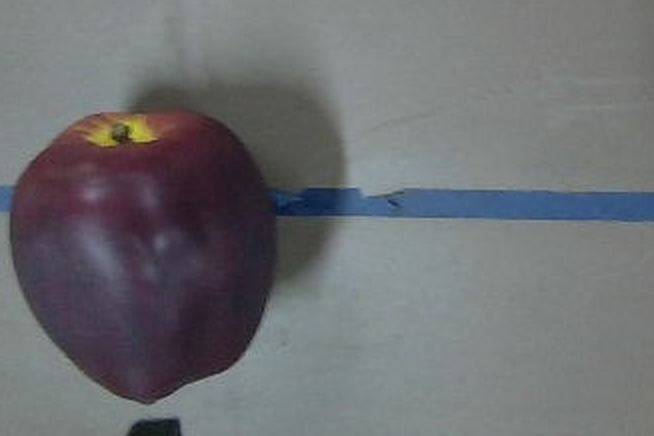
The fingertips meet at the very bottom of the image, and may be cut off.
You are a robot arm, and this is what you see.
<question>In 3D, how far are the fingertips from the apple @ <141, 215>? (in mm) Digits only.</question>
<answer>134</answer>
